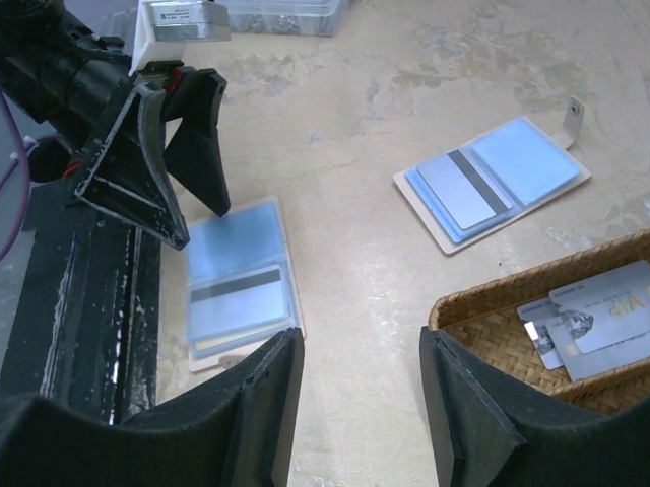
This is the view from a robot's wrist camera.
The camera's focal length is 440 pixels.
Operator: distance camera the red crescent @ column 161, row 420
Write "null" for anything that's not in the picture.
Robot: null
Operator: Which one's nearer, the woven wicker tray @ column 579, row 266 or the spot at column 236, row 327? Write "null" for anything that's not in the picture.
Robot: the woven wicker tray @ column 579, row 266
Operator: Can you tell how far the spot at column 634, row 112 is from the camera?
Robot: ~0.421 metres
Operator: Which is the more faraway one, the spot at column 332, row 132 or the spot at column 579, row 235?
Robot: the spot at column 332, row 132
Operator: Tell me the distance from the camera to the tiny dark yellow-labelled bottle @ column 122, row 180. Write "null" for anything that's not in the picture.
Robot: null
